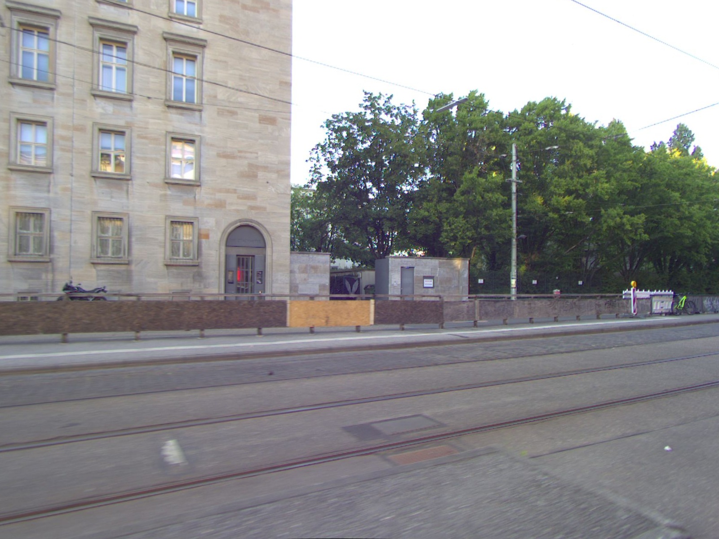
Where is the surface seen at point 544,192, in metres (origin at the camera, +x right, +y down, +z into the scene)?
(13.55, -5.46, 33.21)

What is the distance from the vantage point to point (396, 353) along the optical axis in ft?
29.6

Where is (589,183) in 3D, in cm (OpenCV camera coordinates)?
(1528, -550, 3020)

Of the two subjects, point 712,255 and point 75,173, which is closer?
point 75,173

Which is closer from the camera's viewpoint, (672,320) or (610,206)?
(672,320)

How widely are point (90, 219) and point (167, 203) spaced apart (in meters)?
3.67

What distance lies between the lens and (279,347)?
8.93 metres

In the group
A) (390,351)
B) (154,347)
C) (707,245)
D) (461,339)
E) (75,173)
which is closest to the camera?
(154,347)

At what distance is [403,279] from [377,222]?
25.5 feet

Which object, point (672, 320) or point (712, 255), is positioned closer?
point (672, 320)

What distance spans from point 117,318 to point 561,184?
1131 inches

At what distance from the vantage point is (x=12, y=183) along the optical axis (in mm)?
19807

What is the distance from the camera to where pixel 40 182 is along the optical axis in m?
20.2

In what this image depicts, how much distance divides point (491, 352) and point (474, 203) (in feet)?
71.2

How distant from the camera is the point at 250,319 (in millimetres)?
11077

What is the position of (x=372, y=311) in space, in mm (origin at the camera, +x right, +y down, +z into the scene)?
(365, 1167, 12665)

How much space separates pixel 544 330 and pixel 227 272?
54.6 ft

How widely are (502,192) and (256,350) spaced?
27.8 m

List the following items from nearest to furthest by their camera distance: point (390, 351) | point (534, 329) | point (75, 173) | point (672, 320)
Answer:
point (390, 351) → point (534, 329) → point (672, 320) → point (75, 173)

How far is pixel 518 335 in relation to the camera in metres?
12.4

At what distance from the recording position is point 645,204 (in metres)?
35.8

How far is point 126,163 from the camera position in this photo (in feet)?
71.3

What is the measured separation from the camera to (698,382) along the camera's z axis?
6.79 m
